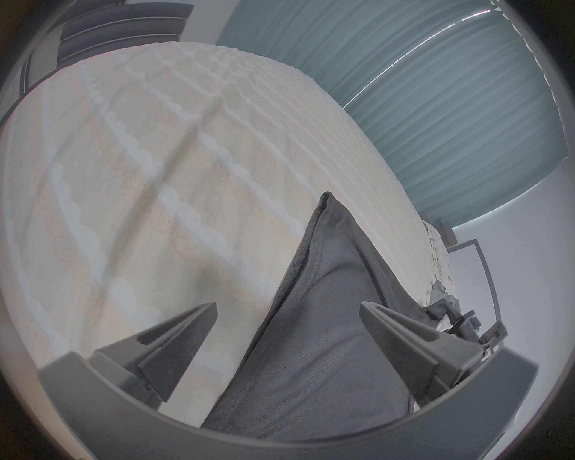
Input: Say the depth of the surface at x=316, y=330.
Output: 14.2 centimeters
Input: Say the depth of the surface at x=346, y=175.
Output: 34.7 centimeters
Input: Say the depth of the surface at x=175, y=181.
Output: 11.6 centimeters
Input: Say the depth of the surface at x=295, y=351.
Output: 12.2 centimeters
